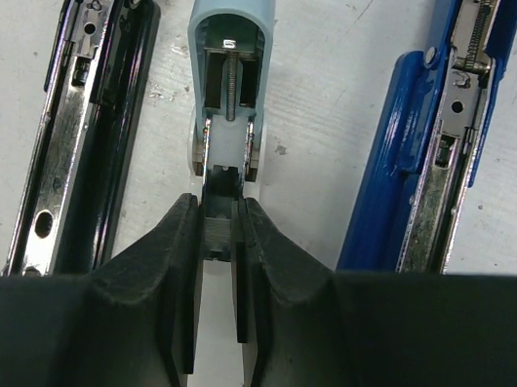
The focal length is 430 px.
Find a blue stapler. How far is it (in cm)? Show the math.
Pixel: (440, 101)
Opposite edges: (391, 79), (493, 109)
Size in pixels = sqrt((493 - 391)^2 + (109 - 79)^2) = 106 px
True size ≈ 3.7 cm
Depth = focal length * true size / size in pixels = 430 * 3.7 / 106 = 15.0 cm
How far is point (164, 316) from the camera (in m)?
0.061
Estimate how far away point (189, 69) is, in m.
0.173
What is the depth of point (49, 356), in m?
0.030
